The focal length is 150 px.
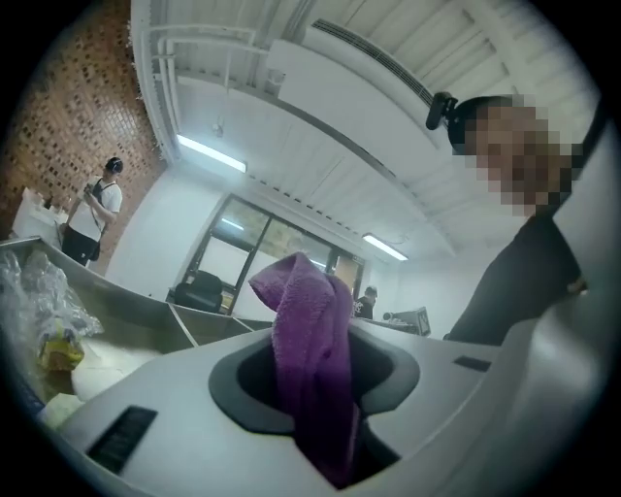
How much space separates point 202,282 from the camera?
3.601 feet

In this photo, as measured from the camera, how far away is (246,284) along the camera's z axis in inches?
95.02

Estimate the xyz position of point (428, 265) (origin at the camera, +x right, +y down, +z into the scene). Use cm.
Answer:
(268.0, 43.7, 284.8)

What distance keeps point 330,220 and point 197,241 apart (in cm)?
246.5

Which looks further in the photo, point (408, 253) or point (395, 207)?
point (408, 253)

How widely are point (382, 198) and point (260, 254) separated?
229.3cm

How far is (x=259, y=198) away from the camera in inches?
104.41

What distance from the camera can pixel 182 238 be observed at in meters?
1.88

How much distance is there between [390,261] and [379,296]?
962 mm

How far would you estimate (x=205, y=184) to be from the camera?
2151 millimetres

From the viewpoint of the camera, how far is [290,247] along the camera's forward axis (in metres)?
2.92

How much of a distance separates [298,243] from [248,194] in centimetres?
137.0

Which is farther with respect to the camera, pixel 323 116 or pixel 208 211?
pixel 208 211

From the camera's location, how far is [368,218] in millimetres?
2571

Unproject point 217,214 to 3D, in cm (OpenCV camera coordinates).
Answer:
(-175.9, -60.8, 242.3)

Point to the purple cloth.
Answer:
(310, 369)

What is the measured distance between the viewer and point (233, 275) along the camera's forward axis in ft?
7.78

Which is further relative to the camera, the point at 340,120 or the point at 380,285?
the point at 380,285
